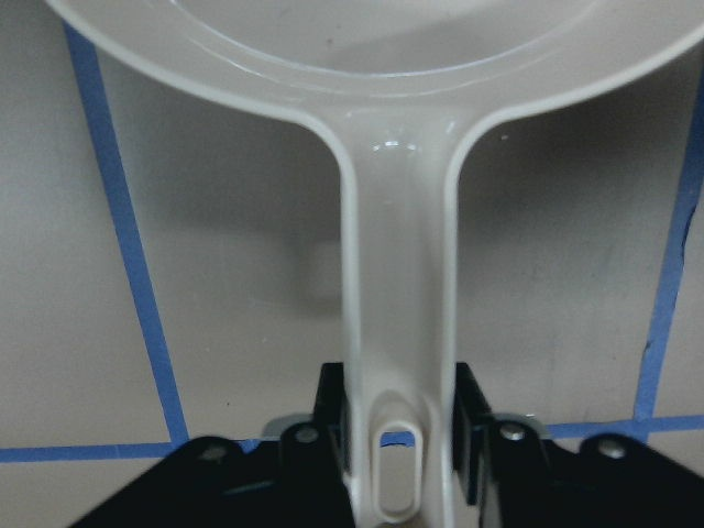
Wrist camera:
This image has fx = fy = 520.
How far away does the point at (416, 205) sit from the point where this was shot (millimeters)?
149 millimeters.

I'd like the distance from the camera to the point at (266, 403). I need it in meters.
0.254 meters.

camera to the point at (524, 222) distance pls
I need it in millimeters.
218 millimeters.

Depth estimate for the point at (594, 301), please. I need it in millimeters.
233 millimeters.

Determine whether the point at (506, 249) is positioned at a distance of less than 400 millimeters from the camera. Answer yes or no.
Yes.

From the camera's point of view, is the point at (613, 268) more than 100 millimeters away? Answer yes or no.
Yes.

